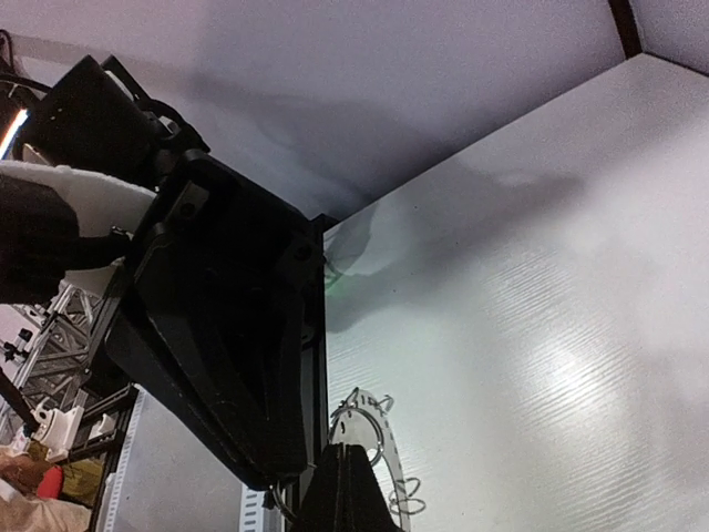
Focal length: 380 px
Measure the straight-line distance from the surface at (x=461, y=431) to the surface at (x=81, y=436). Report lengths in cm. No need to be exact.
They're about 90 centimeters apart.
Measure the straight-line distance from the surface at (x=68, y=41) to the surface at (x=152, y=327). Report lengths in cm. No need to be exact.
They're about 70 centimeters apart.
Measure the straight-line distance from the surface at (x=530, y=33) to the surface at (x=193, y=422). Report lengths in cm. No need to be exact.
They're about 73 centimeters apart.
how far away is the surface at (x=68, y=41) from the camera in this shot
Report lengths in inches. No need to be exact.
18 inches or so.
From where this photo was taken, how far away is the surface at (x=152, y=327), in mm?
About 117 millimeters.
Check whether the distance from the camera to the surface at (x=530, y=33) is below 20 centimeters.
Nope.
